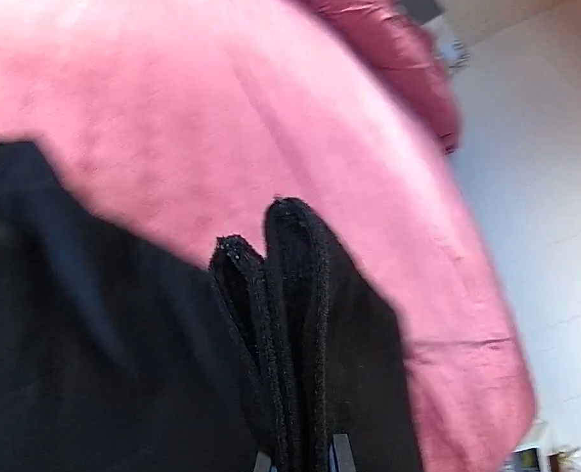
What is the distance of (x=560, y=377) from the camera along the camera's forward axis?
1521 mm

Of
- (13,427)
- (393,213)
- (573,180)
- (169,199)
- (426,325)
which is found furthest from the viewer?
(573,180)

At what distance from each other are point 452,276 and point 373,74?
27.54 inches

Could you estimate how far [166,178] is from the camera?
284 millimetres

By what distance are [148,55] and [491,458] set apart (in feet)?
2.489

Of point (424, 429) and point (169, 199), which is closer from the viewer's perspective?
point (169, 199)

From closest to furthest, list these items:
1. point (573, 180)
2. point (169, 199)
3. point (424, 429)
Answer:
point (169, 199), point (424, 429), point (573, 180)

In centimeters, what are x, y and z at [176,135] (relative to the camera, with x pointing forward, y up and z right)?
(31.8, 8.8, -9.4)

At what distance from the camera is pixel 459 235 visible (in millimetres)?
968

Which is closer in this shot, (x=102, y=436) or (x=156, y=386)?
(x=102, y=436)

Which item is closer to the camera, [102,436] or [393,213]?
[102,436]

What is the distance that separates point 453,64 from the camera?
6.985 ft

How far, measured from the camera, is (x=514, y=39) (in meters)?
2.042

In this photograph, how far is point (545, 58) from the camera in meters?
1.895

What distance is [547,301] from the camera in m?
1.654

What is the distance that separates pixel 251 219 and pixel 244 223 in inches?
0.45

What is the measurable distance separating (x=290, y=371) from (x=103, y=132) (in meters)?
0.232

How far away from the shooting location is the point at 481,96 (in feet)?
6.905

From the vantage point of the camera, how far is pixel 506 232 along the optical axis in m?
1.855

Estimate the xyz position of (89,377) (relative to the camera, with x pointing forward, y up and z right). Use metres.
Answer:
(0.164, -0.063, -0.098)

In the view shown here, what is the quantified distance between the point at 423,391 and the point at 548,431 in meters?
1.676

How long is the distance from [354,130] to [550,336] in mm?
1619

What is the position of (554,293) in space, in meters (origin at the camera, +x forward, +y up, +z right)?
(1.639, -0.206, 1.307)
